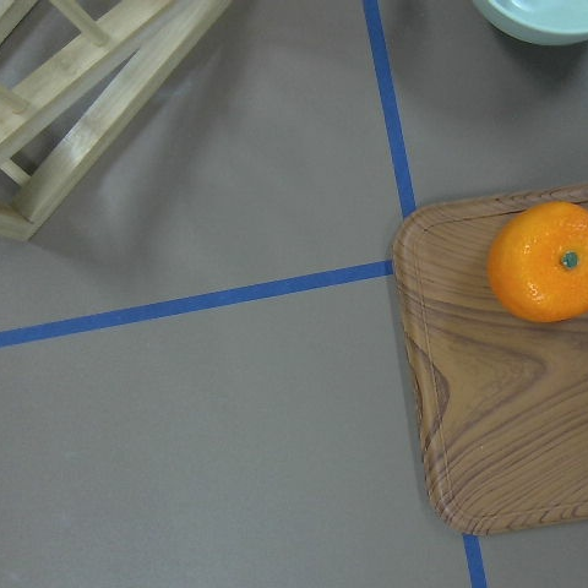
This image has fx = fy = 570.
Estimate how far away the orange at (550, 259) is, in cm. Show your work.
Real size: about 6.7 cm
Edges: (526, 210), (578, 315)
Size in pixels = sqrt((578 - 526)^2 + (315 - 210)^2) = 117 px
Distance = focal length * real size / size in pixels = 570 * 6.7 / 117 = 32.6 cm
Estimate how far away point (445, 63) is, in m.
0.384
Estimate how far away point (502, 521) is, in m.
0.365
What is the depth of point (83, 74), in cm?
31.0
